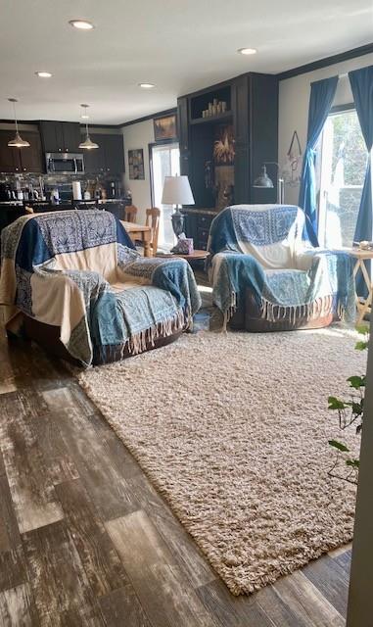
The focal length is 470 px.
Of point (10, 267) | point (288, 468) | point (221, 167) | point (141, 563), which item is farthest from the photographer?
point (221, 167)

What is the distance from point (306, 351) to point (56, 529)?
2299 millimetres

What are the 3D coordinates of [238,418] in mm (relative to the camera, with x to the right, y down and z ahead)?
(284, 575, 2543)

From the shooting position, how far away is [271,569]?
1573 millimetres

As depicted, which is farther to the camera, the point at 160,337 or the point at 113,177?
the point at 113,177

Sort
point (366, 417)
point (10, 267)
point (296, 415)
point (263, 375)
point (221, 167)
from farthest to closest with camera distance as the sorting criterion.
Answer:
1. point (221, 167)
2. point (10, 267)
3. point (263, 375)
4. point (296, 415)
5. point (366, 417)

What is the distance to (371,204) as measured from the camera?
4.28 meters

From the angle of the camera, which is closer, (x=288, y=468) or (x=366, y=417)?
(x=366, y=417)

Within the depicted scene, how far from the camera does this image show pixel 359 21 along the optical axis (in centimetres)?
353

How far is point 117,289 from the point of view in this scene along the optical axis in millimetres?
3742

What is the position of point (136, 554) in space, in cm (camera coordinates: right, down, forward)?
(-18, 86, 167)

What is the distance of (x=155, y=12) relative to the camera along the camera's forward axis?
3.24 m

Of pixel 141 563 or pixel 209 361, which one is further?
pixel 209 361

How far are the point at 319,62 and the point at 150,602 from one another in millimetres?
4864

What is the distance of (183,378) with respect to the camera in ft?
10.1

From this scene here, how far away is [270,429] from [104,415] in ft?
3.05

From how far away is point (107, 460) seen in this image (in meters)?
2.22

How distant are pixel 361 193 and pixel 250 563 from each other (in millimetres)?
3848

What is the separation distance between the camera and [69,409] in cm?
275

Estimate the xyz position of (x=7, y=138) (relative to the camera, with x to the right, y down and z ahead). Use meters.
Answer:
(-3.55, -3.46, 9.21)

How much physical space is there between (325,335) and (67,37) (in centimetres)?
323

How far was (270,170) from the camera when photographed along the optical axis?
537cm

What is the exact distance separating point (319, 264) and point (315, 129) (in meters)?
1.68
